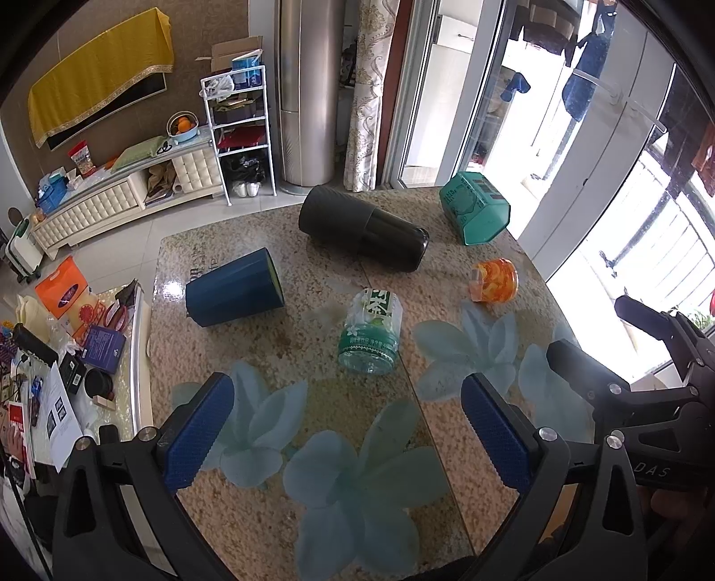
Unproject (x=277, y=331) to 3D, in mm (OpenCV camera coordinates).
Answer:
(-94, 43, 338)

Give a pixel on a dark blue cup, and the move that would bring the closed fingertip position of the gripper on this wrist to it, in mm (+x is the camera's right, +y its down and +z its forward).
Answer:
(234, 292), offset (-134, -40, 165)

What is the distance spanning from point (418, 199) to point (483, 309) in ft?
0.836

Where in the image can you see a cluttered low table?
[140, 357]

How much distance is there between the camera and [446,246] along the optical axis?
44.3 cm

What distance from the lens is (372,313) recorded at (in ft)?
0.955

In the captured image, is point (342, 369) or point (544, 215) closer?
point (342, 369)

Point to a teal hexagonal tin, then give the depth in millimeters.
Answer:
[473,207], 383 millimeters

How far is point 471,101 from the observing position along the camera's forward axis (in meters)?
0.776

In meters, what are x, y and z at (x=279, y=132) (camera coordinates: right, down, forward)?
(-0.430, -0.981, 1.384)

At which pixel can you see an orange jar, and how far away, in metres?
(494, 280), 0.341 metres

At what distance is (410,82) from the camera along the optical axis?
113.7 cm

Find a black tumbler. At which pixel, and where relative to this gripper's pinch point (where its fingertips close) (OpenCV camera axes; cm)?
(362, 232), offset (1.5, -12.1, 22.5)

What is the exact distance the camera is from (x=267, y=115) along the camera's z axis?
1173mm

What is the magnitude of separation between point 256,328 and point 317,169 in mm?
1491

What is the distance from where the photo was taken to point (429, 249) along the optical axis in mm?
434

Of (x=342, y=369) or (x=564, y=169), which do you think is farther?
(x=564, y=169)

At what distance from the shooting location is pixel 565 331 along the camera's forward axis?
0.369m

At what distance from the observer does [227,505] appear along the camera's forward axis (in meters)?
0.217

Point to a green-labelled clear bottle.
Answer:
(369, 334)

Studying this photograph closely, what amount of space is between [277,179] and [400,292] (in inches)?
62.59

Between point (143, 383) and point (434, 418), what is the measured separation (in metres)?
0.775
